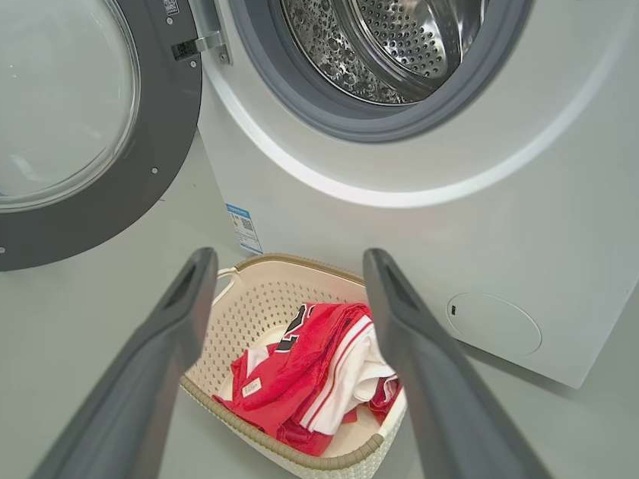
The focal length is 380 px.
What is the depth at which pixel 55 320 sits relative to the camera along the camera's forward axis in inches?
28.18

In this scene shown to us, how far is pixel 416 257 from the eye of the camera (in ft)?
1.643

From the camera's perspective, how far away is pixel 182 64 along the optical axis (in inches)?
18.61

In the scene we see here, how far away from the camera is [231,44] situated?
0.499 metres

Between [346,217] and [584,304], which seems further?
[346,217]

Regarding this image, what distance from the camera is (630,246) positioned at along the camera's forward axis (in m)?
0.347

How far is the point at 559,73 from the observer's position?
12.50 inches

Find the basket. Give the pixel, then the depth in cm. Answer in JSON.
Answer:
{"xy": [262, 302], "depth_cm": 59.2}

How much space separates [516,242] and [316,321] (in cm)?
25.8

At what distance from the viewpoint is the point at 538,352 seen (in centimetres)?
47.8

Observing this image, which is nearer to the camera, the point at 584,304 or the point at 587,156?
the point at 587,156

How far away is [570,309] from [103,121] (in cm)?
56.4

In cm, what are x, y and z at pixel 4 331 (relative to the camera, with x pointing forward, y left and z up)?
(70.5, 68.3, -19.8)

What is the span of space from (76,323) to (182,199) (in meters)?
0.473

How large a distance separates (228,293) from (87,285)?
0.481 meters

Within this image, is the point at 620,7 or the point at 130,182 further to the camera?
the point at 130,182

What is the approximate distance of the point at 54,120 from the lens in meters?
0.372

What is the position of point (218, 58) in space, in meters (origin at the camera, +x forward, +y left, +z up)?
(0.521, 0.147, 0.260)

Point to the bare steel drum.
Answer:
(390, 20)
